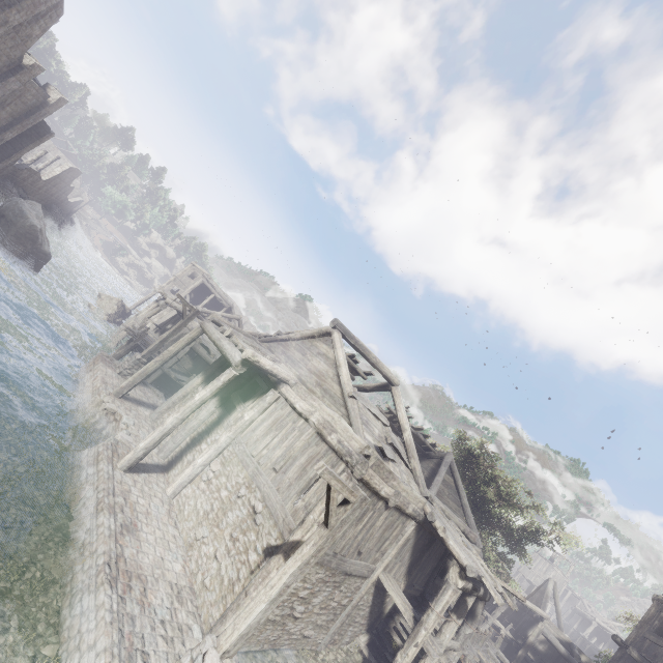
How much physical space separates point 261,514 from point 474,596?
880 centimetres

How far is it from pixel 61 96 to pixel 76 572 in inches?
1453

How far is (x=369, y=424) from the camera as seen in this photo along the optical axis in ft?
35.7

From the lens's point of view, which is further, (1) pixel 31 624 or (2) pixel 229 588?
(2) pixel 229 588

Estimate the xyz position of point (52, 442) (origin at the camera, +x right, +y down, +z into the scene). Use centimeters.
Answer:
(-913, 364, 1084)

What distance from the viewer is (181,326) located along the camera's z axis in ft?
56.2

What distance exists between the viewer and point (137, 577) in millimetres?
7711

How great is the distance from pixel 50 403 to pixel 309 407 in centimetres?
999

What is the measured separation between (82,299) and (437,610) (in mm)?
34009

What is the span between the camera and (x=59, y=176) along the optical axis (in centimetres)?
4209

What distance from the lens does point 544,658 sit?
25156 mm

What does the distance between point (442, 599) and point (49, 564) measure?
424 inches

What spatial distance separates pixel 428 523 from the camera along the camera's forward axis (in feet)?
42.0

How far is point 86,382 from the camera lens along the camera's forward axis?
1457 cm

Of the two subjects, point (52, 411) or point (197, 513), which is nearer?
point (197, 513)

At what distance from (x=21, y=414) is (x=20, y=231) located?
1885 centimetres

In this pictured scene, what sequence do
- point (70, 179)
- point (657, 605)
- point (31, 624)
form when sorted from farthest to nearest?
point (70, 179) → point (657, 605) → point (31, 624)

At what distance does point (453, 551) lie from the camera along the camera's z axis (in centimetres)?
1111

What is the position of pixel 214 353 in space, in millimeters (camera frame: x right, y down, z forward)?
(-8004, 1530, 22766)

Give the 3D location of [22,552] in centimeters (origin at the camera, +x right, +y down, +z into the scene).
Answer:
(-670, 479, 718)

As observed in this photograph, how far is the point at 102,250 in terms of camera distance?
67.7 metres

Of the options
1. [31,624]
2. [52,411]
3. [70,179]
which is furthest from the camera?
[70,179]

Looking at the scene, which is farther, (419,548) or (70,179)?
(70,179)
